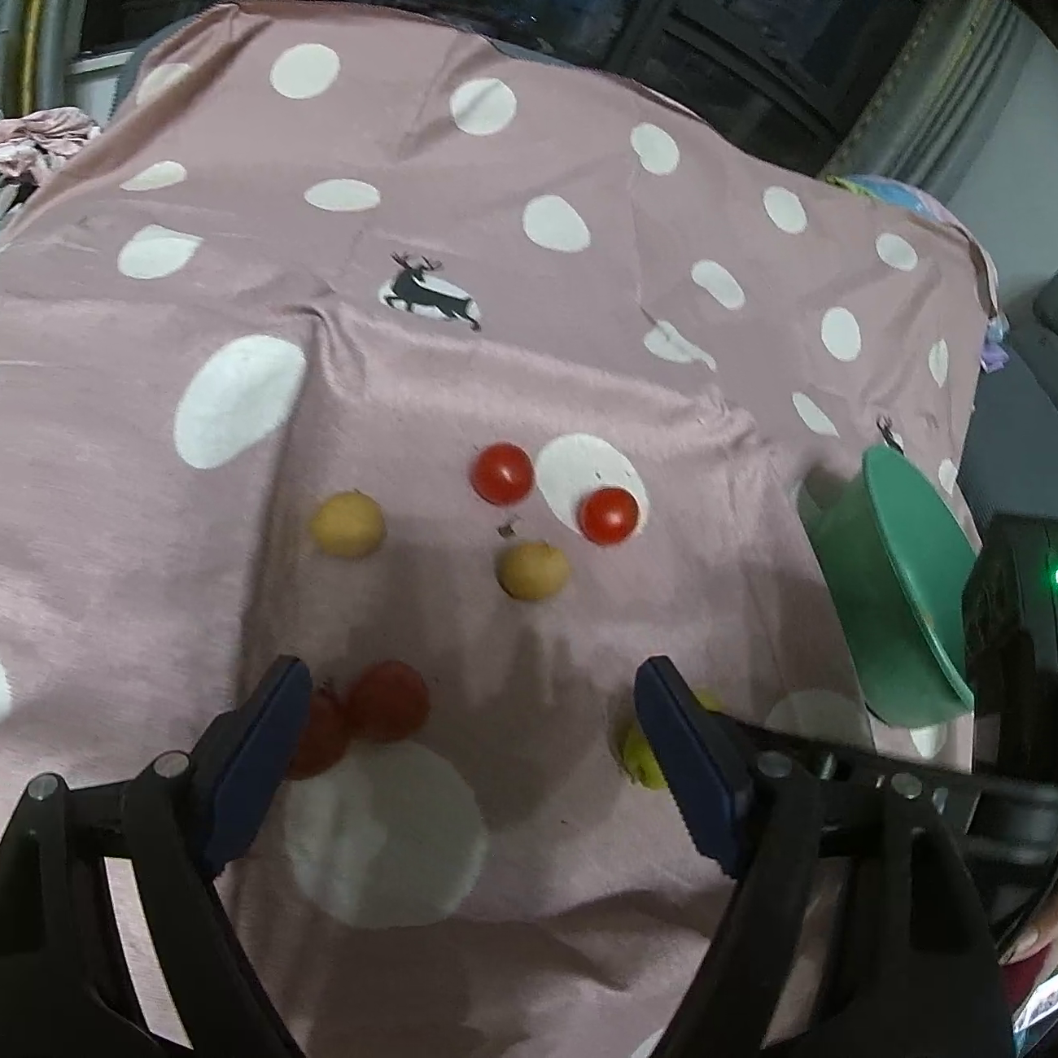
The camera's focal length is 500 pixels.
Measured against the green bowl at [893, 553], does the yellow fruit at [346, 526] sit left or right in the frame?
left
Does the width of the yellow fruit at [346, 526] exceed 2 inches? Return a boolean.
false
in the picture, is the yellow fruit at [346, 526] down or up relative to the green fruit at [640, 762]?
up
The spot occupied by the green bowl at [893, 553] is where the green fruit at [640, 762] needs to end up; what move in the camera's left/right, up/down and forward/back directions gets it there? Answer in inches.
right 6.0 inches, then up 2.9 inches, then forward 1.1 inches
